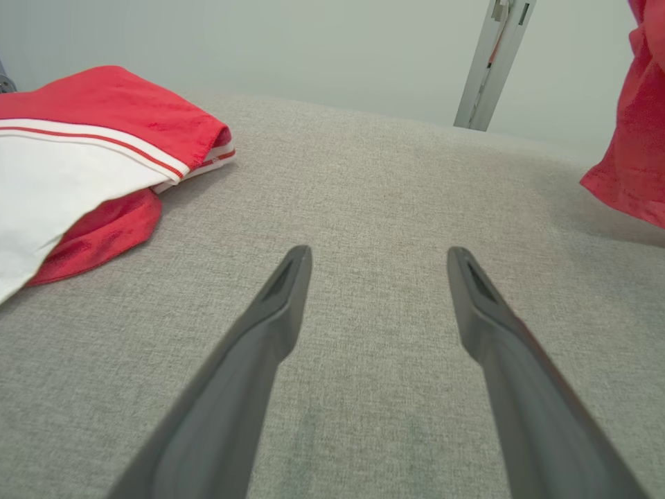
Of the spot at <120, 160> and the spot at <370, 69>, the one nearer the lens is the spot at <120, 160>.
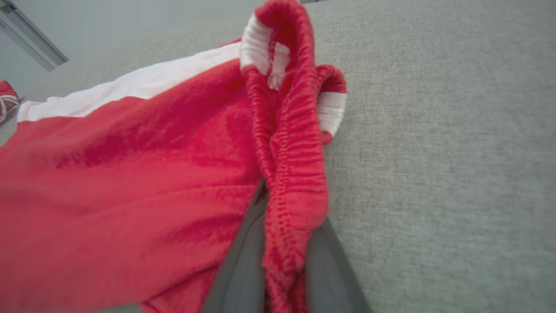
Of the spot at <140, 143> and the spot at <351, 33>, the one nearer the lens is the spot at <140, 143>.
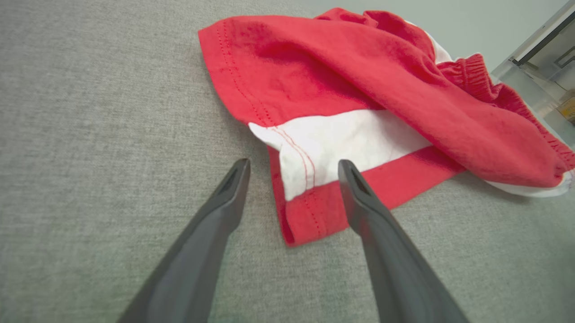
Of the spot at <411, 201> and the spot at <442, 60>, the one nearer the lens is the spot at <411, 201>.
